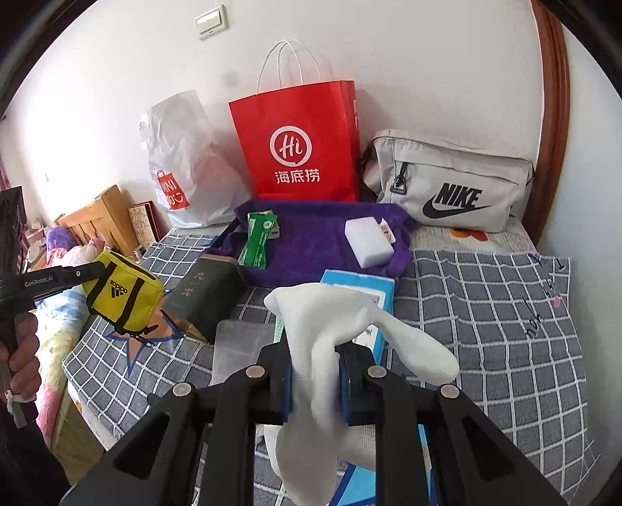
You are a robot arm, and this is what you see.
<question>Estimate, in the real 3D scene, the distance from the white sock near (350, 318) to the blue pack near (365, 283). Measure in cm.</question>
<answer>approx 18.6 centimeters</answer>
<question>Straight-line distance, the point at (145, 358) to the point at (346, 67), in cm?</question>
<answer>About 66.4 centimeters apart.</answer>
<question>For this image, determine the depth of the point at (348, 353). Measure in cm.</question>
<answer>The point at (348, 353) sits about 8.7 centimeters away.</answer>
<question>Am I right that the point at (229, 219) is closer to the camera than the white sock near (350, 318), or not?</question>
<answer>No</answer>
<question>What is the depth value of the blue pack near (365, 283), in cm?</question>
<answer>Roughly 27.6 centimeters from the viewpoint.</answer>
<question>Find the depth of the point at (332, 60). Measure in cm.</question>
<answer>Estimated at 37.1 centimeters.</answer>
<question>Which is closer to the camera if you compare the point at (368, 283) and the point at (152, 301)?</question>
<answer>The point at (152, 301) is in front.</answer>
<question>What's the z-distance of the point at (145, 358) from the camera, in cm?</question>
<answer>Depth: 28.9 centimeters.</answer>
